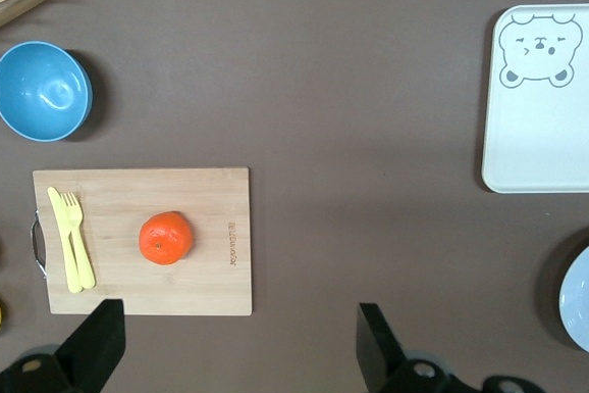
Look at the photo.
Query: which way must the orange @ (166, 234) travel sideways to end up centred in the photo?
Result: Right
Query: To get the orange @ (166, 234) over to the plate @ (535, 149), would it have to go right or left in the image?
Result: Right
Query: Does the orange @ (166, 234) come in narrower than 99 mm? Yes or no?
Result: Yes
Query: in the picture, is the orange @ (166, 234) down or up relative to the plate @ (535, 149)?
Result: Down
